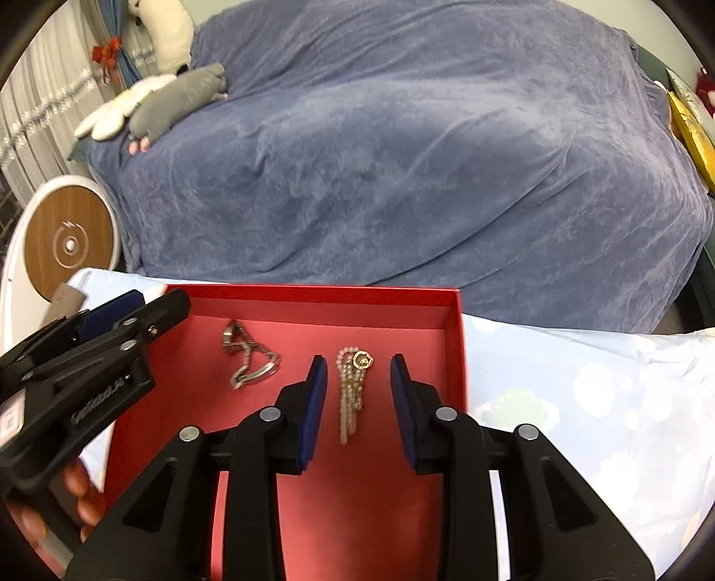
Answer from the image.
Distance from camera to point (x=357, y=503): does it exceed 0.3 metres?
No.
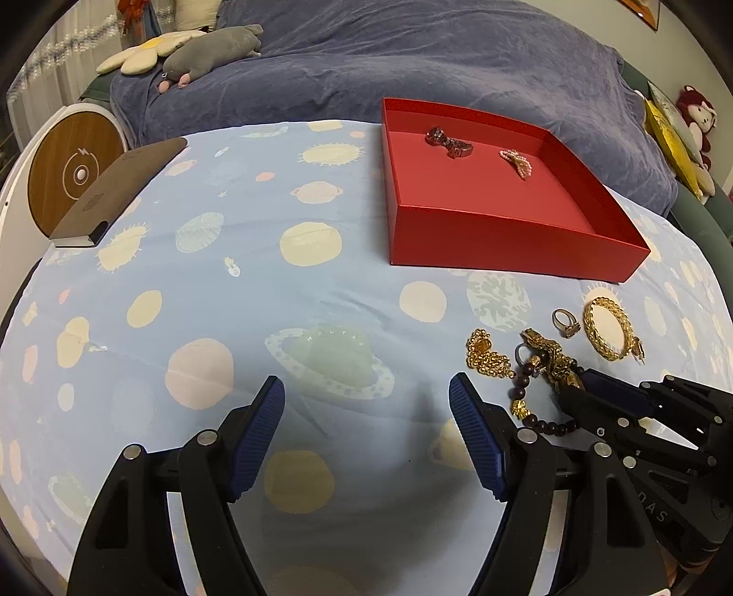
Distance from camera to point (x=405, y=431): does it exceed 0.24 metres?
No.
